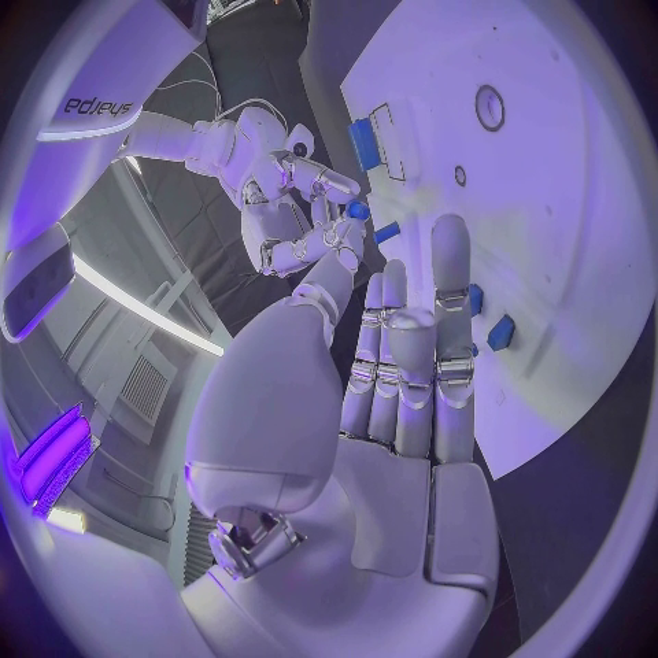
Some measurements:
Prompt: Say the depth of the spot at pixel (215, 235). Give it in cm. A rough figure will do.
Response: 102 centimetres.

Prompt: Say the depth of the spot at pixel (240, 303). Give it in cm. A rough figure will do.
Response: 130 centimetres.

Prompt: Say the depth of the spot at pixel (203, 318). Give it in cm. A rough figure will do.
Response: 242 centimetres.

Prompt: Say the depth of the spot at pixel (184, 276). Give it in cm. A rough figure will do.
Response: 214 centimetres.

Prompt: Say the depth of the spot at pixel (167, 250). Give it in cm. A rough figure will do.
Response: 218 centimetres.

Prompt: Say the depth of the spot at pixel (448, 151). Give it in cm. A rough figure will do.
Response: 10 centimetres.

